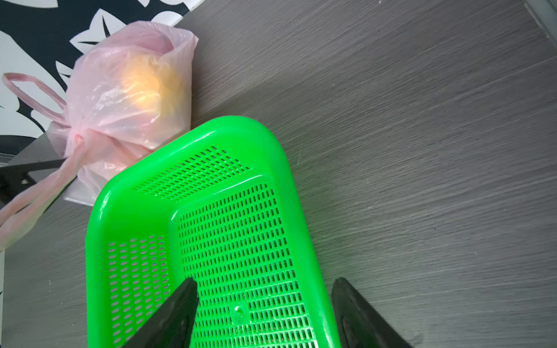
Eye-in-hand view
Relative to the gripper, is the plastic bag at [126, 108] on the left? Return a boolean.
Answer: True
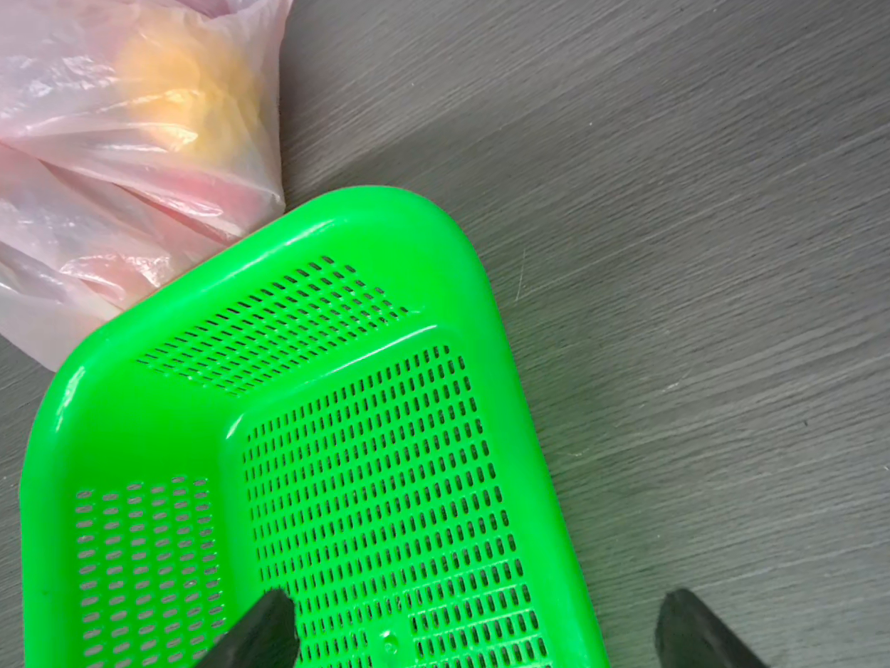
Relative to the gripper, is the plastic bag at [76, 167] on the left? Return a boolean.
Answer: True
